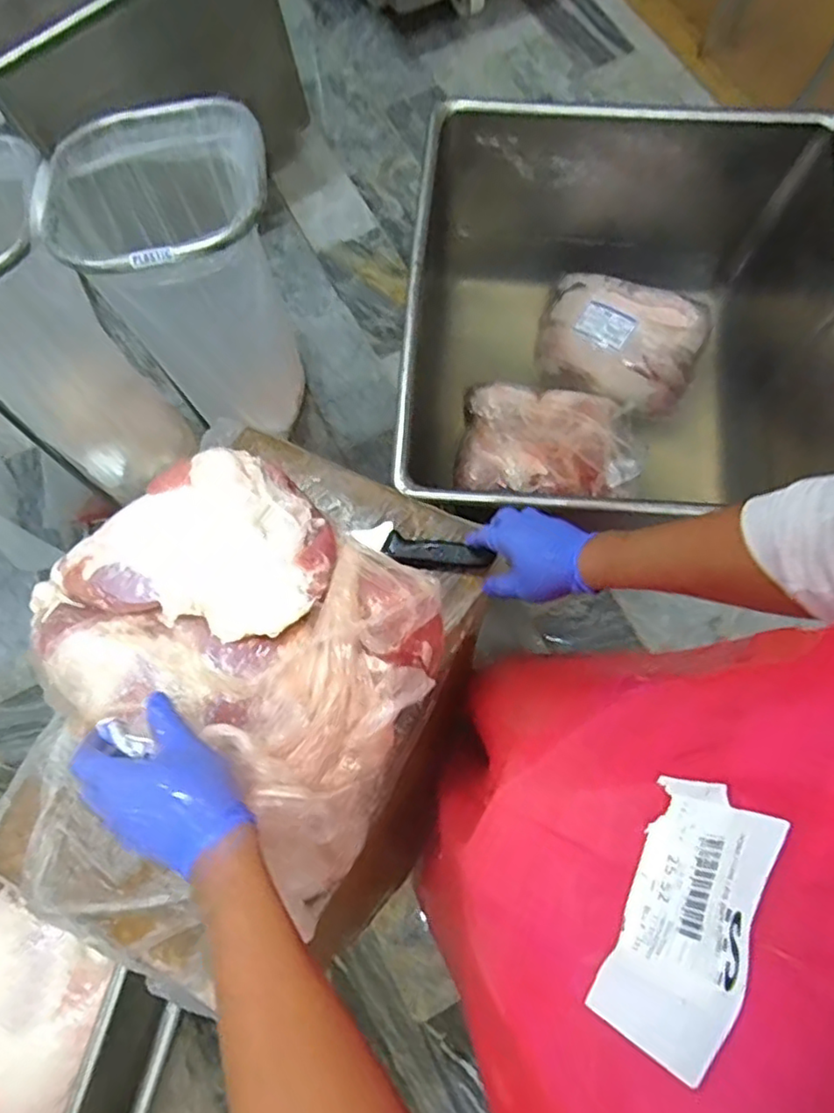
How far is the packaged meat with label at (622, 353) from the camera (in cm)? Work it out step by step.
Edges: (541, 315), (695, 366)
Actual size ≈ 32.0 cm
Apparent size = √((695 - 541)² + (366 - 315)²) = 162 px
Focal length ≈ 640 px
Distance from the camera = focal length · actual size / apparent size = 640 · 32.0 / 162 = 126.4 cm
